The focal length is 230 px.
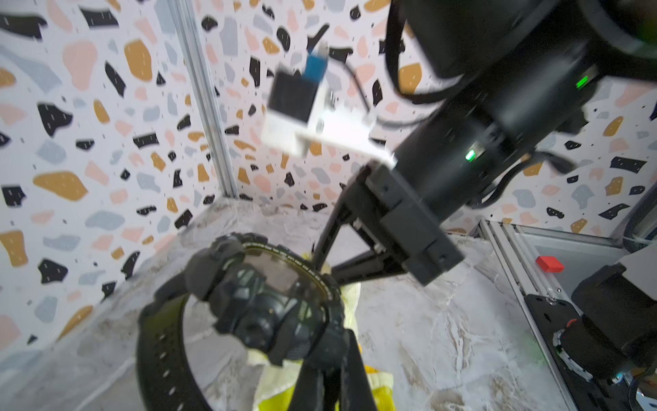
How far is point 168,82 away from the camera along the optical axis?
0.500 m

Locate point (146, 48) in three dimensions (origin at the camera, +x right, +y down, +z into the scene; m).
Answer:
(-0.346, -0.302, 0.448)

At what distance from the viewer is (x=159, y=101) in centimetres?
48.8

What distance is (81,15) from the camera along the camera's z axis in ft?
1.158

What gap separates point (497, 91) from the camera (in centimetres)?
12.2

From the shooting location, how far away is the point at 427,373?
0.320 metres

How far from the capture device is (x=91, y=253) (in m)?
0.408

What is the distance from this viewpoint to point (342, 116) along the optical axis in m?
0.149

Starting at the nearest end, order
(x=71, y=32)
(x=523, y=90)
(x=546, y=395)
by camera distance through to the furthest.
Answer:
(x=523, y=90) → (x=546, y=395) → (x=71, y=32)

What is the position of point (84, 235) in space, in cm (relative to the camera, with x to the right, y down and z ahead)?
(-41.3, 3.4, 39.5)

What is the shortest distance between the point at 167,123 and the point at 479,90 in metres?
0.596

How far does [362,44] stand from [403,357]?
0.543 metres

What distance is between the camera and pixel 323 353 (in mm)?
67

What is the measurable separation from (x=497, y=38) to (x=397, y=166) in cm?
6.9

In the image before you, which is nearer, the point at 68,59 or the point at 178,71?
the point at 68,59

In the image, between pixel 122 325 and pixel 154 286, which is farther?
pixel 154 286

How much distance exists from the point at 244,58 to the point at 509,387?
74.1cm
